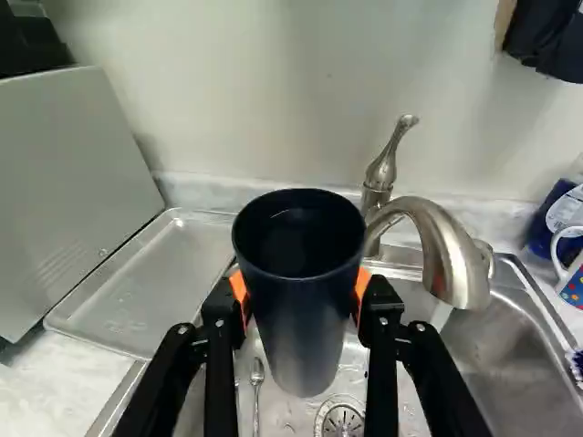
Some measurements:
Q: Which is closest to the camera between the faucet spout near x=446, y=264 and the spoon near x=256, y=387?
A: the faucet spout
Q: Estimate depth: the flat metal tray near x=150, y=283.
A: 414 millimeters
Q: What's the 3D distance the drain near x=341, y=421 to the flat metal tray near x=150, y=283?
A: 450 millimeters
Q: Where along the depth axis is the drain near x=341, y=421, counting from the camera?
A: 396 millimeters
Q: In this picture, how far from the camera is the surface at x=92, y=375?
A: 287 millimeters
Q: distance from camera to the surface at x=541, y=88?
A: 316 millimeters
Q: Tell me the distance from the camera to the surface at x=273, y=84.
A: 401 millimeters
